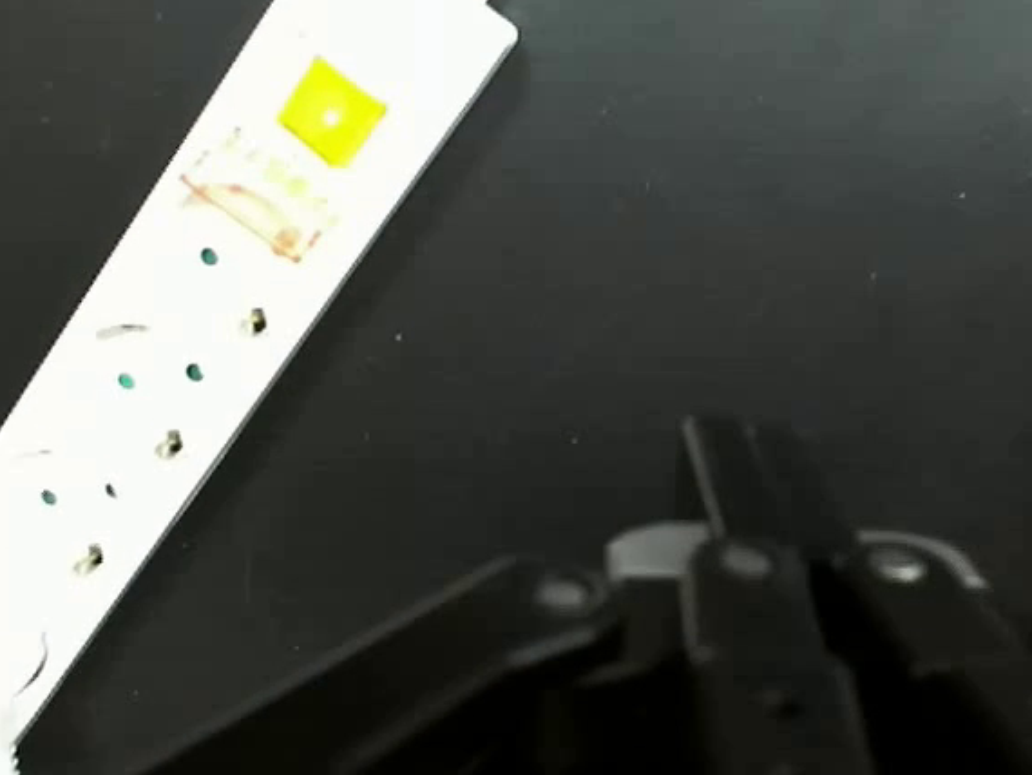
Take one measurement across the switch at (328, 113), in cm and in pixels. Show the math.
Actual size ≈ 2.0 cm
Opposite edges: (294, 89), (364, 140)
Size in pixels = √((364 - 294)² + (140 - 89)²) = 87 px
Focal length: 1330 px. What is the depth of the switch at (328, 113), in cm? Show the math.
Distance = focal length × actual size / size in pixels = 1330 × 2.0 / 87 = 30.6 cm
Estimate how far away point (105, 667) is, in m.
0.40
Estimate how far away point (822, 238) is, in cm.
34.7
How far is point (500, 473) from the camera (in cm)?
37.4
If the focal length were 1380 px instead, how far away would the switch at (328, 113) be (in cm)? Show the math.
Distance = focal length × actual size / size in pixels = 1380 × 2.0 / 87 = 31.7 cm
